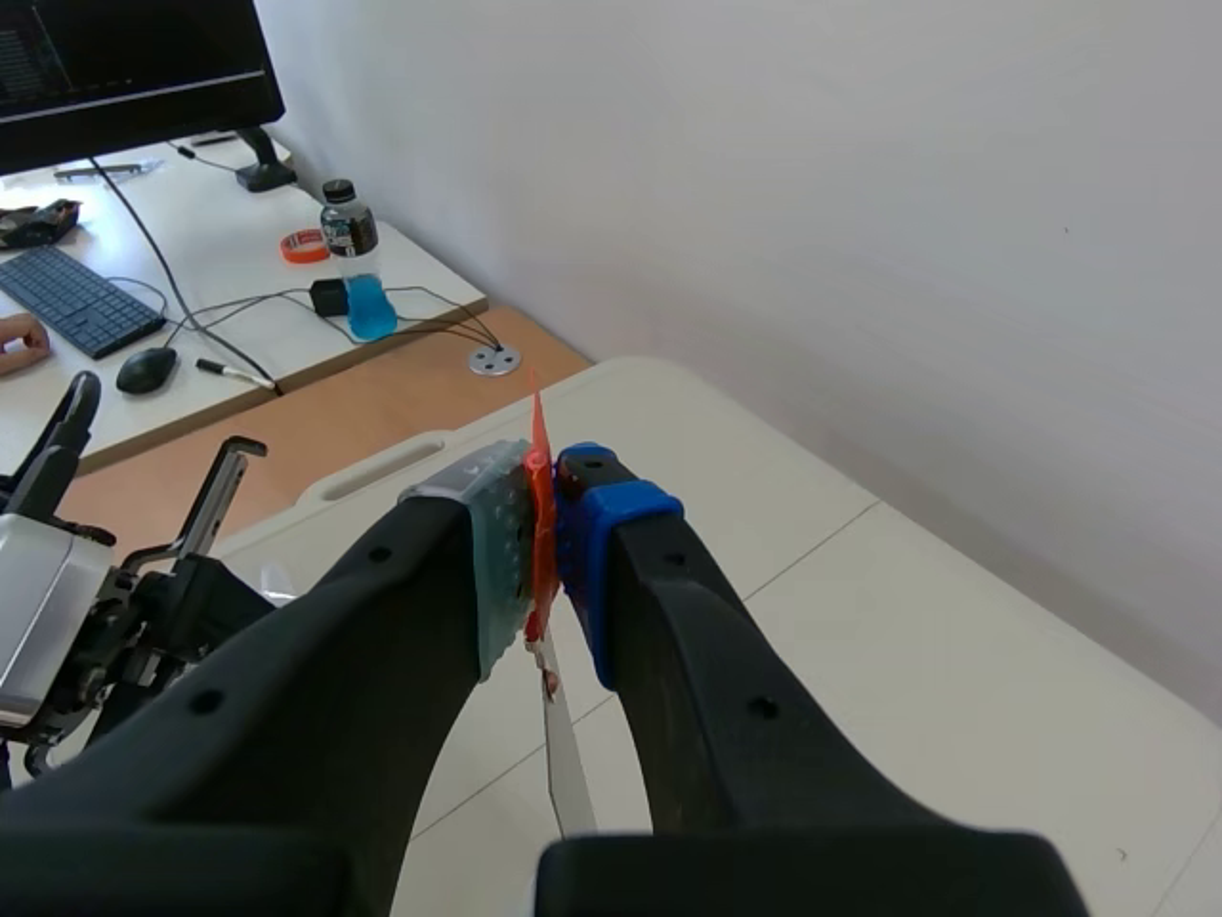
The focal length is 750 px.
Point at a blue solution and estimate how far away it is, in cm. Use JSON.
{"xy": [371, 314], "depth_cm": 108.4}
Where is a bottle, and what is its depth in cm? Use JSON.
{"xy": [350, 230], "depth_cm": 98.7}
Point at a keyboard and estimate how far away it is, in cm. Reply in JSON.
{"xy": [79, 304], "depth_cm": 115.5}
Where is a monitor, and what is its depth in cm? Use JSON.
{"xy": [100, 75], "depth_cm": 113.8}
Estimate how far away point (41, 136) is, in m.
1.136
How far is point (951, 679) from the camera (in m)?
0.445
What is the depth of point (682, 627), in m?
0.077
